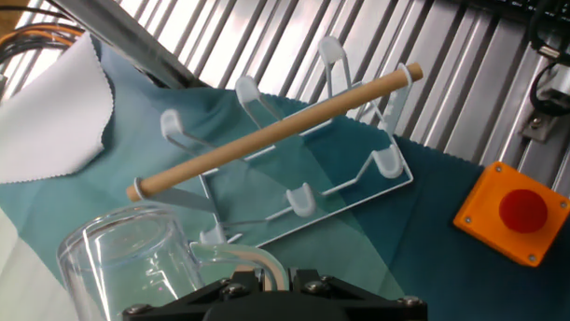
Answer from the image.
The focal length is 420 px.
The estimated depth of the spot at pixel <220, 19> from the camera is 56.3cm.
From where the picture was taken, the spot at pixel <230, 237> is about 50.5cm away.
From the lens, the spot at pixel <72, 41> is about 59.0cm away.
